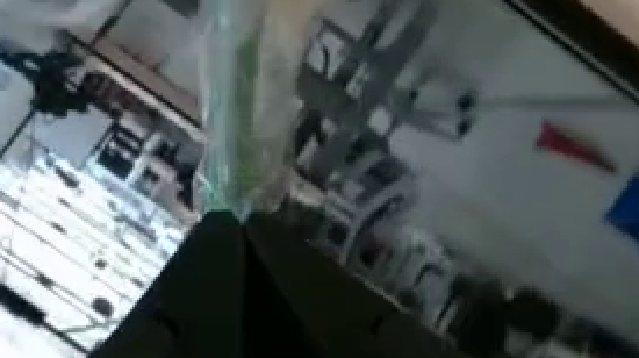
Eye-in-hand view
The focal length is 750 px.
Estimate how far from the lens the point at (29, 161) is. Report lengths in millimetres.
About 3250 millimetres.
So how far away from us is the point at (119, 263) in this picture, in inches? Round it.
About 137 inches.
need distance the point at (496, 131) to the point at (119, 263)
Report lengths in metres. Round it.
About 1.81 metres.
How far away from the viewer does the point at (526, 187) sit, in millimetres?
About 3649 millimetres.
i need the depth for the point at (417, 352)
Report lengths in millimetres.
About 70 millimetres.
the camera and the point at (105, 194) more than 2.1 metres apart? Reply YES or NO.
YES.
